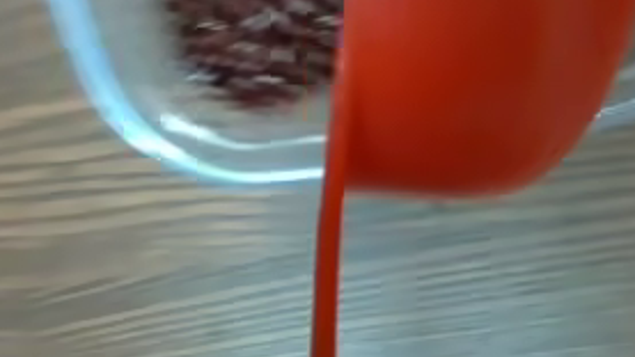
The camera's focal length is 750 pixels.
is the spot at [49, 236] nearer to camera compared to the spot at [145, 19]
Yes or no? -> No
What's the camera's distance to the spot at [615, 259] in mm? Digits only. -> 258
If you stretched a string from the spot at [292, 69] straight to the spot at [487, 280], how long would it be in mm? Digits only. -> 115
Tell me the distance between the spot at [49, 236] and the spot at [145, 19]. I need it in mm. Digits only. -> 125
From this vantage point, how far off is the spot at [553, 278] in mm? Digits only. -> 264
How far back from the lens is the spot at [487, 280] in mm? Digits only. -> 268
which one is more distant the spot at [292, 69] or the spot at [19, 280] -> spot at [19, 280]
